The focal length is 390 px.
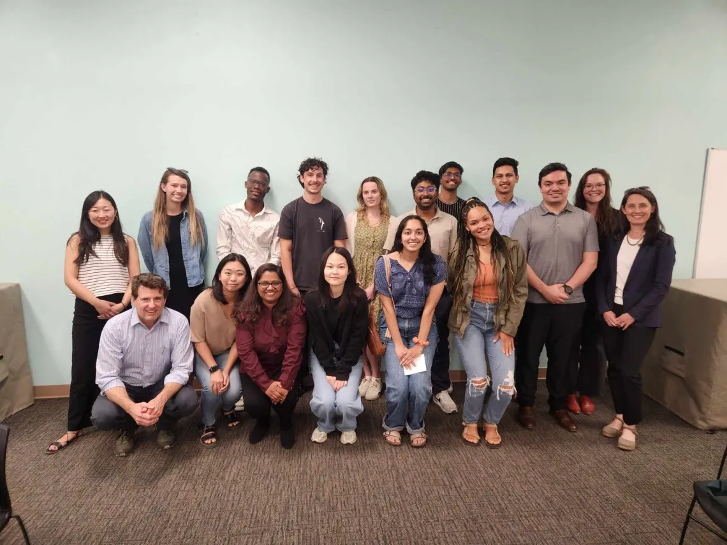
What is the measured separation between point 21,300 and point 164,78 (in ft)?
6.55

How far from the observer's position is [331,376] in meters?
2.44

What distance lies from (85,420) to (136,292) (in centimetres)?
105

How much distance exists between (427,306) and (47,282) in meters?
2.88

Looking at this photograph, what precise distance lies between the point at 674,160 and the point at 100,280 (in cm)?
448

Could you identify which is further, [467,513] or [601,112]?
[601,112]

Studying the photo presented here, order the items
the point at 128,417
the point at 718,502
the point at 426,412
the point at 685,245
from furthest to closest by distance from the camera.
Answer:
the point at 685,245, the point at 426,412, the point at 128,417, the point at 718,502

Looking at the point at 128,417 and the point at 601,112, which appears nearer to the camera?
the point at 128,417

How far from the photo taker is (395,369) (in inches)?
94.3

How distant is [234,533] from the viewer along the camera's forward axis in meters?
1.77

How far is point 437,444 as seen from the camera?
244 cm

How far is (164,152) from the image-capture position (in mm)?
2953

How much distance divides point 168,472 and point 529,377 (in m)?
2.29

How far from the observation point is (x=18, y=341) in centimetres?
292

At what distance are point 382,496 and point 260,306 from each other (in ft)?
4.06

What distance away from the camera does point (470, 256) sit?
94.5 inches

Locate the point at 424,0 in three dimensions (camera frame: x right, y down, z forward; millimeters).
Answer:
(458, -2046, 2941)

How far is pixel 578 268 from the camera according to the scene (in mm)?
2527

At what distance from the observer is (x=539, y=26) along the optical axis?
3.05 m

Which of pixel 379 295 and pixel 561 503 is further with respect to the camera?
pixel 379 295

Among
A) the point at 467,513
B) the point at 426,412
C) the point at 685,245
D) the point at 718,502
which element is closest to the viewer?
the point at 718,502

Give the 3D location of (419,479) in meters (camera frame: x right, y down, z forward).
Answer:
(0.30, 1.12, 2.12)

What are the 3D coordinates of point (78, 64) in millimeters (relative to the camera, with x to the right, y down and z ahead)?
(-2040, -1494, 2805)
